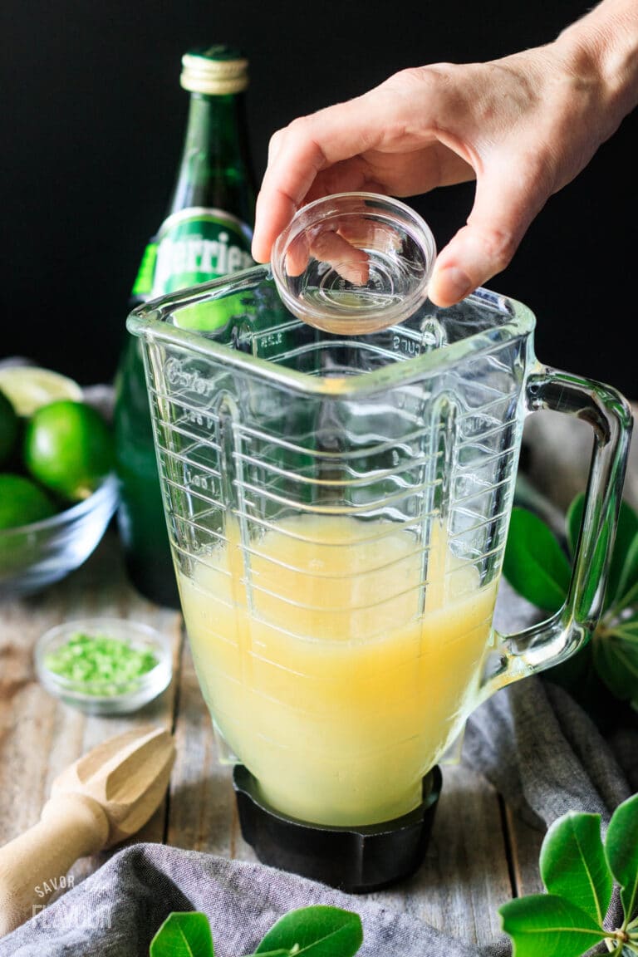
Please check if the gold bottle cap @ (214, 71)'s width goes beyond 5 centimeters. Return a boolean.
false
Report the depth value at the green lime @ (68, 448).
About 93.8 centimeters.
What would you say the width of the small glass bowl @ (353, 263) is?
Around 6.6 centimeters across.
